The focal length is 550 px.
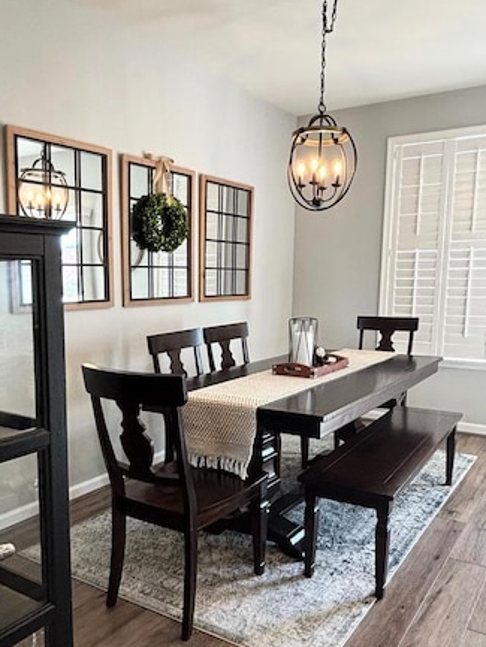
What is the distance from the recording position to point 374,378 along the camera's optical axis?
9.46 ft

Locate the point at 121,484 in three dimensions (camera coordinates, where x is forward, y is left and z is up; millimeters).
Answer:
(2180, 459, -638)

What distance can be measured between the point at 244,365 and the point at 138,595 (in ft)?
4.61

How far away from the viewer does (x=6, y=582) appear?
1.34 metres

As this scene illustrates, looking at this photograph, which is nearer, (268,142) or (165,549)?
(165,549)

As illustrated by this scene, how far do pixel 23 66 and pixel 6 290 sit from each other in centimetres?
228

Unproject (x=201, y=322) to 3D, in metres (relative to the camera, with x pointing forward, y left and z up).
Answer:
(4.36, 0.29, -0.01)

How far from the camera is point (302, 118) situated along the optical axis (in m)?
5.37

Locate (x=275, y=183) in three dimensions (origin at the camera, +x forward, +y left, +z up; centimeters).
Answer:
(512, -33, 123)

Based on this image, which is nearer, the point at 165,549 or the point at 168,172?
the point at 165,549

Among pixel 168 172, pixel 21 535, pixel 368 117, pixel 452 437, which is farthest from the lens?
pixel 368 117

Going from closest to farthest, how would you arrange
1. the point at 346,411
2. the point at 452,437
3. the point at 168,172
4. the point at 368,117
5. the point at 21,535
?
the point at 21,535, the point at 346,411, the point at 452,437, the point at 168,172, the point at 368,117

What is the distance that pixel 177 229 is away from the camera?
3.85 meters

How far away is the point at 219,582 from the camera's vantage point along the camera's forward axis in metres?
2.32

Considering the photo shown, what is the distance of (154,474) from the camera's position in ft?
7.10

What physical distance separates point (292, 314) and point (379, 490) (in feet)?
11.1

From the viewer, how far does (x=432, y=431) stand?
305 centimetres

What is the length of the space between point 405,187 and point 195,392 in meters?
3.15

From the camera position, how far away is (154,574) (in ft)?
7.85

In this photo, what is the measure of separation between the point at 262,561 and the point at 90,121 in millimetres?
2630

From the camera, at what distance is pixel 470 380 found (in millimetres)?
4490

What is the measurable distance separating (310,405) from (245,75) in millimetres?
3030

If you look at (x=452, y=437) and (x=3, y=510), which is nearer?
(x=3, y=510)
